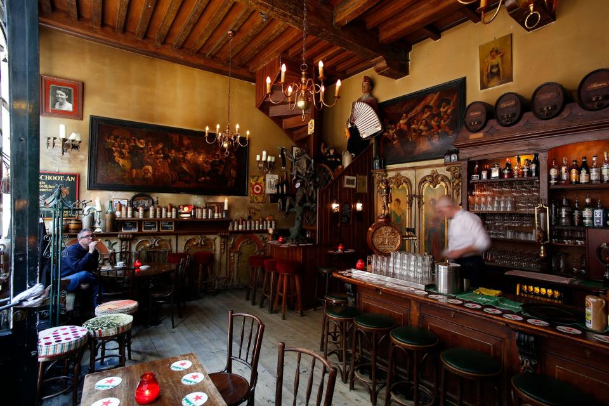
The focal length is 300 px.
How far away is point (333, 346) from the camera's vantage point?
427 cm

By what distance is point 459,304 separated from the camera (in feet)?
8.91

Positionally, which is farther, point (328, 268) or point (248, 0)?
point (328, 268)

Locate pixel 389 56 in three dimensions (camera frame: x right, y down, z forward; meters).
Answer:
(1.67, -2.88, 5.92)

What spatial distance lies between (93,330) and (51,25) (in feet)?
18.6

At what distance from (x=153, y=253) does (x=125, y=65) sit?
3.95 meters

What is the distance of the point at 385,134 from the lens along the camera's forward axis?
6.66 m

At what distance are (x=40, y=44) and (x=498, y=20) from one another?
7.91 m

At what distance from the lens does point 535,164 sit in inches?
169

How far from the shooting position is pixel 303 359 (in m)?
3.96

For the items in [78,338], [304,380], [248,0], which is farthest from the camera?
[248,0]

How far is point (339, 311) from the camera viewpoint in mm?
3525

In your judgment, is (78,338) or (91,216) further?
(91,216)

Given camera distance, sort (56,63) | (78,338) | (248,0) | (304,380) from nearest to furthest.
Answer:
(78,338) → (304,380) → (248,0) → (56,63)

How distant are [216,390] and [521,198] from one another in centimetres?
482

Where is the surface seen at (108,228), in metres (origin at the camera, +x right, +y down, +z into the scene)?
(-3.78, 0.48, 5.83)

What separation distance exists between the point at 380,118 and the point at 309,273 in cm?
367

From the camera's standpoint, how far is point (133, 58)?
20.8ft

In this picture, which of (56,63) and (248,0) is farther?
(56,63)

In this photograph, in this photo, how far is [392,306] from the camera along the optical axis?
344 cm

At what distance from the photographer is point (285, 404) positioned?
9.86 feet

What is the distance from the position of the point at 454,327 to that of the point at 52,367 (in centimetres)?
449

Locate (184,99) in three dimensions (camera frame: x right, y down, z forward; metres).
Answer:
(-2.74, -2.36, 6.91)
